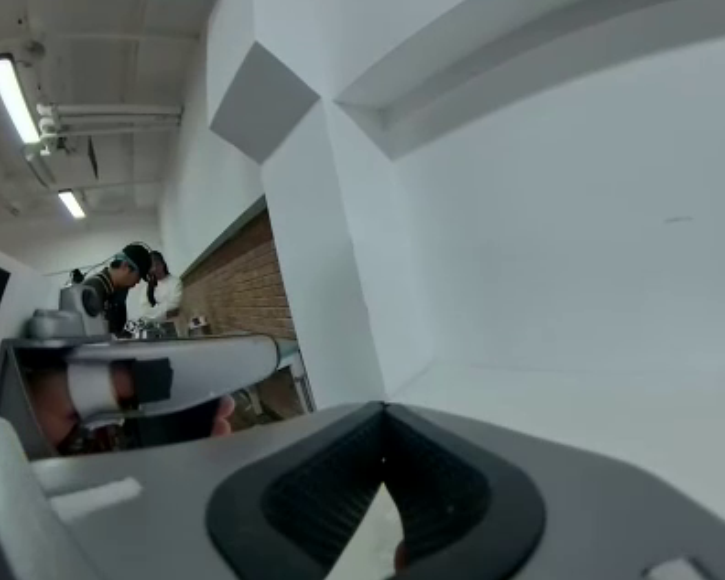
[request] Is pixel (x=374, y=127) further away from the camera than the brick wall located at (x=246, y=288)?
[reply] no
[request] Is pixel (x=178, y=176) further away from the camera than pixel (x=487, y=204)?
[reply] yes
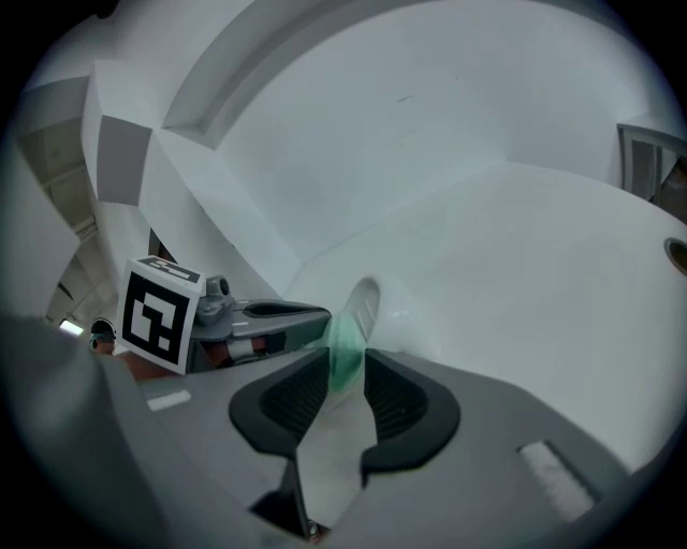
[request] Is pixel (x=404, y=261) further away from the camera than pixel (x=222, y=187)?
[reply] no
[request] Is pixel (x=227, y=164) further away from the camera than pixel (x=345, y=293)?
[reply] yes
